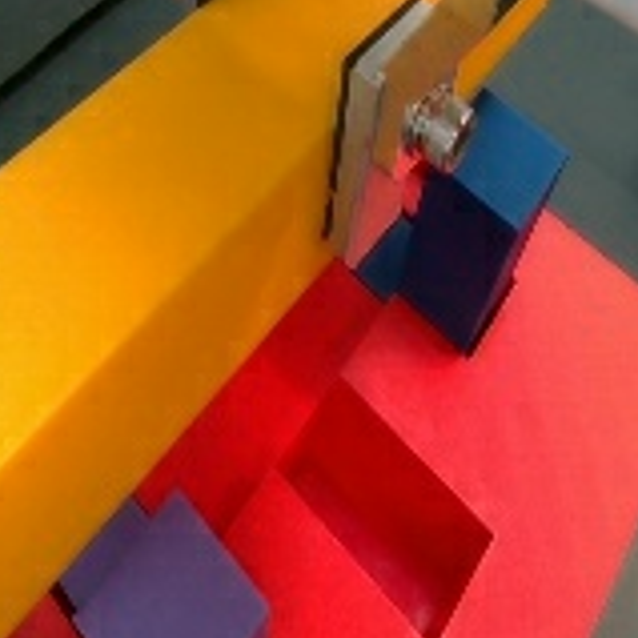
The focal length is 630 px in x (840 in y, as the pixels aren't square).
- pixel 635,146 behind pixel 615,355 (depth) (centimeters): 11.7
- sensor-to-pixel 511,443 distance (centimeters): 21.6
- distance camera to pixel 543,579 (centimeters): 20.0
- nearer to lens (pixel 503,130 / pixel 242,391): pixel 503,130
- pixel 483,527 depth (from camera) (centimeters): 20.7
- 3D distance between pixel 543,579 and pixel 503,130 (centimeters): 10.3
